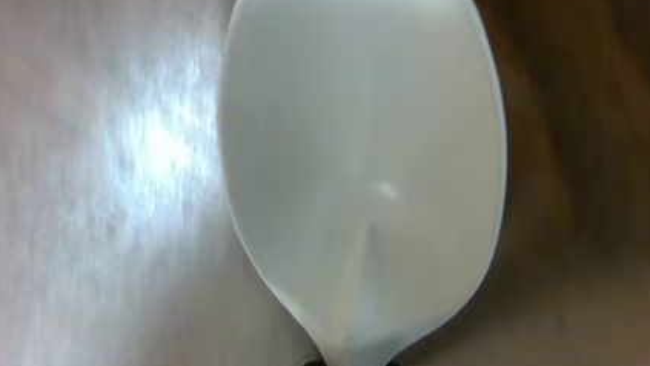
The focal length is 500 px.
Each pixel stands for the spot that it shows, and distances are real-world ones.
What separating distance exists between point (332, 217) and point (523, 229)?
32 mm

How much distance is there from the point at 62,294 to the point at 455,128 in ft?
0.250

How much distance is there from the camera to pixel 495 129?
0.229 feet

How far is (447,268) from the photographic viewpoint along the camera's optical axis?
0.263 ft

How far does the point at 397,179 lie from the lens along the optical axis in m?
0.073

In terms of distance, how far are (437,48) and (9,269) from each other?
82 millimetres

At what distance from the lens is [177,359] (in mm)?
100

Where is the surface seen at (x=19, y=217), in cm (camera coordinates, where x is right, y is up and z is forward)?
(-5.1, -0.6, 8.5)

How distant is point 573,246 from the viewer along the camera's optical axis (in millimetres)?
83

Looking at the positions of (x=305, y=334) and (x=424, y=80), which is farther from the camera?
(x=305, y=334)

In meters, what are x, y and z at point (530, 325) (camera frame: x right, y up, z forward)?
(0.039, -0.027, 0.091)

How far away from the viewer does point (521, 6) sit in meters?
0.065

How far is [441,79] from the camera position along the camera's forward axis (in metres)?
0.067

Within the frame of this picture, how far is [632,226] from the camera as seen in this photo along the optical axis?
0.080 m

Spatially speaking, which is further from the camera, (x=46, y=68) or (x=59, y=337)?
(x=59, y=337)

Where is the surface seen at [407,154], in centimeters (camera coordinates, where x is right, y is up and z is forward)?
(1.2, 0.4, 7.2)

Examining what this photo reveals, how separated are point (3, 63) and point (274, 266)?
0.161 ft

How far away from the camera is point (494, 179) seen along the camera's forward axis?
7.3 centimetres

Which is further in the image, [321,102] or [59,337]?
[59,337]

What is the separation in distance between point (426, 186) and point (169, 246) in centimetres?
4.5
